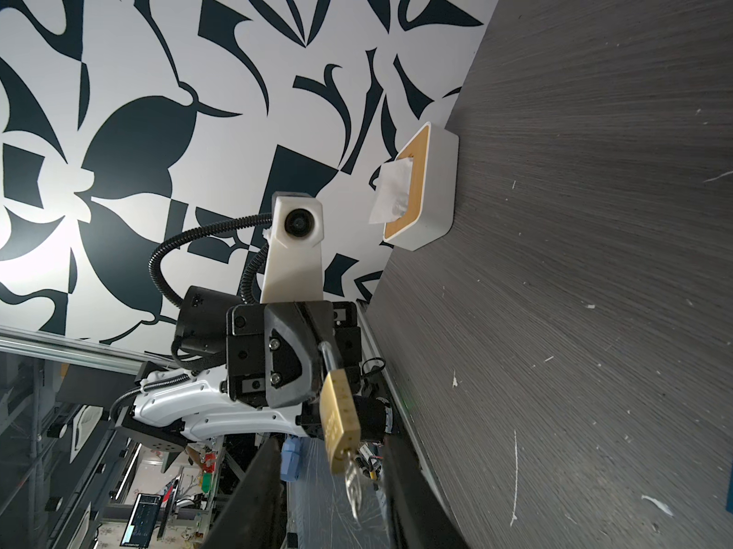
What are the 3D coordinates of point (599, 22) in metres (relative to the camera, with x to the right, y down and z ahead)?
(0.245, -0.252, 0.361)

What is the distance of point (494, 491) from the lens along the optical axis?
1.060 feet

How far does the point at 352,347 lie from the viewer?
0.238 m

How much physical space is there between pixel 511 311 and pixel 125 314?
0.756m

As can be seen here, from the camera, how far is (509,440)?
324 millimetres

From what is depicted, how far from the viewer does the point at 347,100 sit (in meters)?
0.608

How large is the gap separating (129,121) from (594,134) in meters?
0.685

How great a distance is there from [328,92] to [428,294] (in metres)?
0.408

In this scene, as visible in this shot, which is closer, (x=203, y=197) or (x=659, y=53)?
(x=659, y=53)

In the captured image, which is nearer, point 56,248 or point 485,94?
point 485,94

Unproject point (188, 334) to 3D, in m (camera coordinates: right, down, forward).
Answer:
(-0.159, 0.050, 0.257)

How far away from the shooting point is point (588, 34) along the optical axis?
0.369 metres

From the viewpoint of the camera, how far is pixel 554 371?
0.993 ft

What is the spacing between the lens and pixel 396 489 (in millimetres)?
78

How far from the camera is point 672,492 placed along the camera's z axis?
21.8cm

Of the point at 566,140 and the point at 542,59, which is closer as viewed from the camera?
the point at 566,140

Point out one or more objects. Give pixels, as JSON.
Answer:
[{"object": "silver key", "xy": [353, 485]}]

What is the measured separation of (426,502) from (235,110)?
2.124ft
